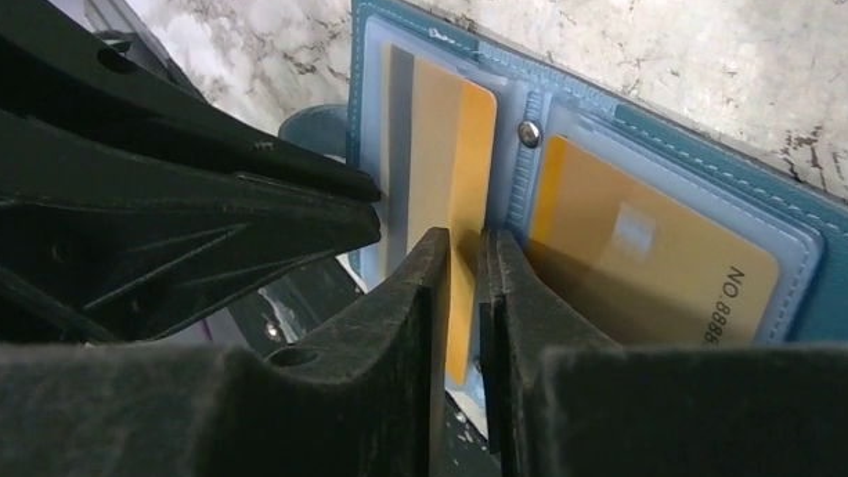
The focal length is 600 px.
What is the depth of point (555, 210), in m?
0.131
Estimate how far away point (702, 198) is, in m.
0.104
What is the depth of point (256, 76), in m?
0.273
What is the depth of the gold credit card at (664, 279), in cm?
12.2
